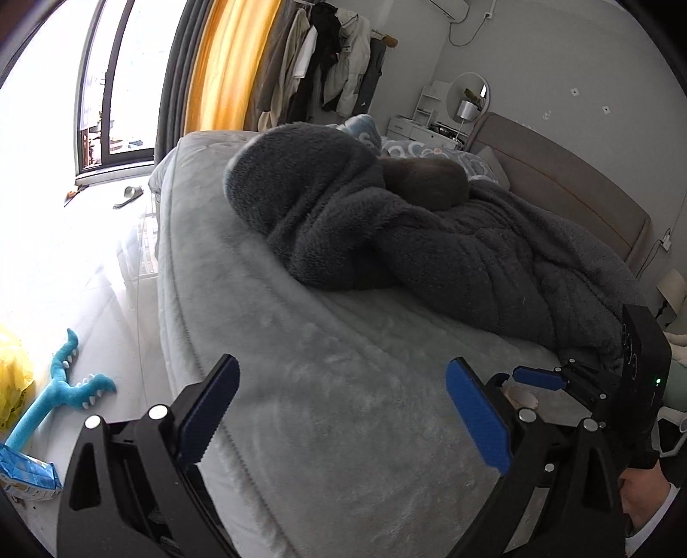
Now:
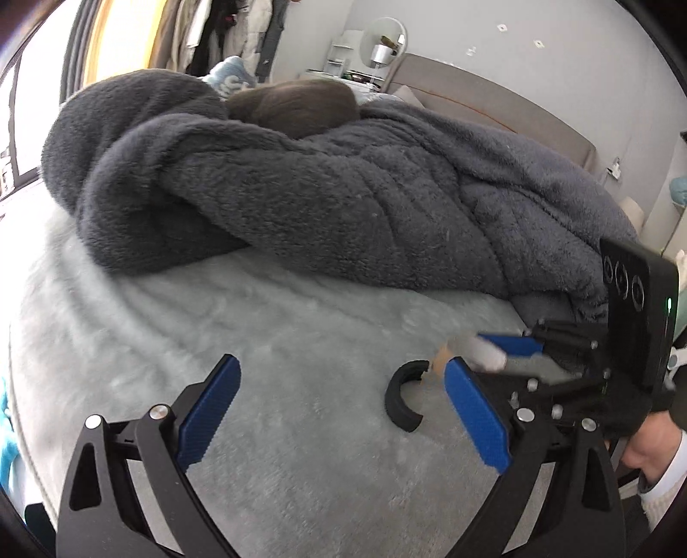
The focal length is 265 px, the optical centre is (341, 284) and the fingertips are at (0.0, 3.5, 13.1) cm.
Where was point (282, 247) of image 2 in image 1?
[435, 293]
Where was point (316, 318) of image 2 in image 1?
[446, 340]
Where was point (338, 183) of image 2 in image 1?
[469, 258]
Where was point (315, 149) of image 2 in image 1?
[451, 228]
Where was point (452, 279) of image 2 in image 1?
[521, 330]
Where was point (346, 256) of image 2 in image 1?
[466, 305]
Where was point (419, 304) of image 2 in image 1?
[499, 343]
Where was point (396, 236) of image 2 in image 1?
[494, 297]
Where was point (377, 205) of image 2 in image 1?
[487, 275]
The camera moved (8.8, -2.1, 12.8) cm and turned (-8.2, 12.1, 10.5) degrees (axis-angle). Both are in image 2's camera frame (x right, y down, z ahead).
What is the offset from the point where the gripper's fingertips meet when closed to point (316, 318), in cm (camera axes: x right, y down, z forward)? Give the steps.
Same point in image 1: (446, 340)
Lens distortion: too large to triangulate
Depth: about 20.7 cm
Right of the camera = (x - centre x) * depth / focal length = (316 - 341) * 20.7 / 265 = -2.0 cm
Down from the camera = (y - centre y) * depth / focal length = (318 - 284) * 20.7 / 265 = 2.7 cm
Offset = (right, down, depth) - fingertips = (-2.0, 2.7, 20.7) - (0.0, 3.5, 13.1) = (-2.0, -0.8, 7.6) cm
Is that point where the fingertips would close? no
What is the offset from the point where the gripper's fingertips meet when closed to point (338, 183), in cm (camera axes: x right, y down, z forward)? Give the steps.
Same point in image 1: (469, 258)
Lens distortion: too large to triangulate
Depth: about 20.9 cm
Right of the camera: about -0.3 cm
Down from the camera: about -8.4 cm
Offset = (right, down, depth) - fingertips = (-0.3, -8.4, 20.9) - (0.0, 3.5, 13.1) = (-0.3, -11.9, 7.8) cm
Is that point where the fingertips would close? no
